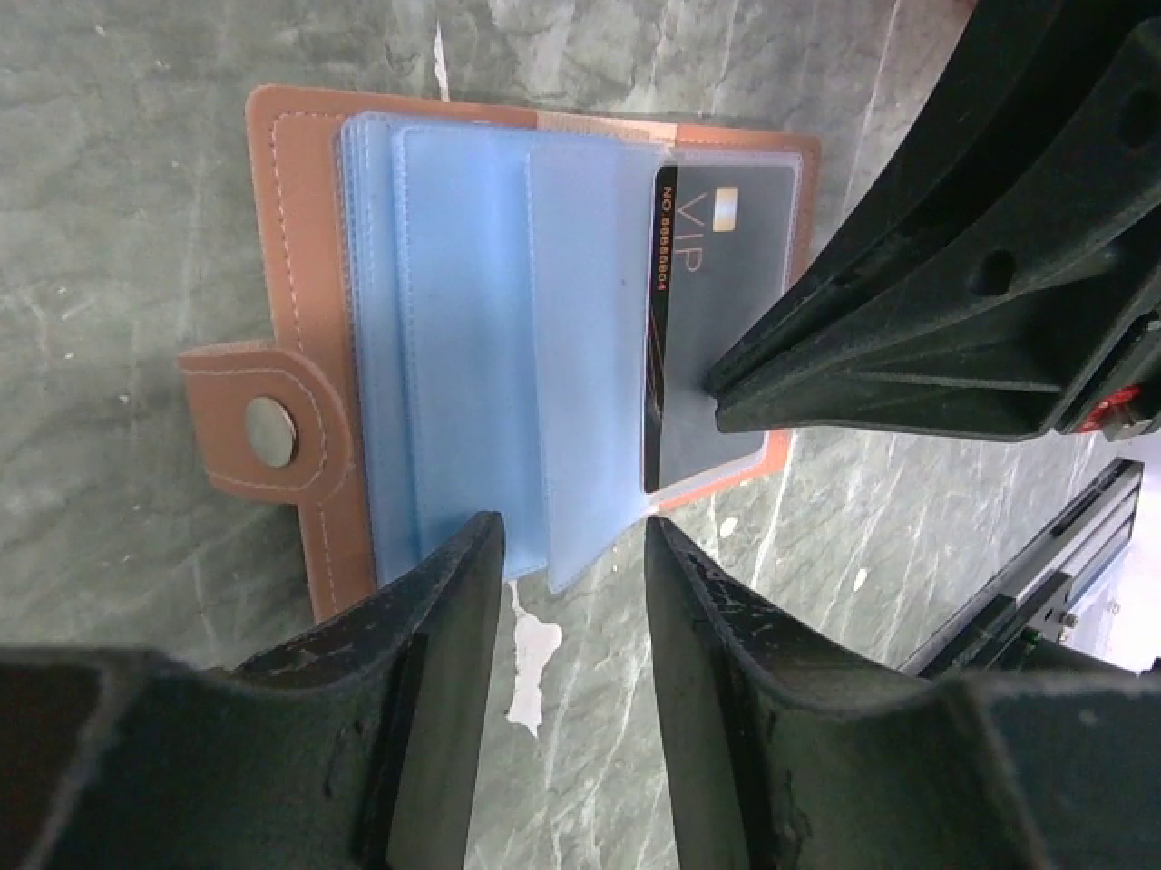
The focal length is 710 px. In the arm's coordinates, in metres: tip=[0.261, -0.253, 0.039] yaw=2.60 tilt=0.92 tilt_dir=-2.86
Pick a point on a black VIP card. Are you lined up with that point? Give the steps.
Black VIP card: at (722, 216)
Where the gripper would land if lowered straight down: (546, 513)
Offset right in the image ≈ 0.062 m
Offset up in the image ≈ 0.065 m
Image right, in the arm's axes = (cos(yaw), sin(yaw)) = (cos(2.60), sin(2.60)) = (-0.857, 0.516)
Image up, in the arm's axes = (-sin(yaw), cos(yaw)) = (-0.516, -0.857)
Move = offset right × image right + offset up × image up = 0.062 × (-0.857, 0.516) + 0.065 × (-0.516, -0.857) = (-0.087, -0.024) m
Goal = tip + move = (0.261, -0.253) + (-0.087, -0.024) = (0.174, -0.277) m
Length of the move = √((-0.087)² + (-0.024)²) = 0.090 m
Lined up (within 0.02 m)? 0.090 ≥ 0.02, so no
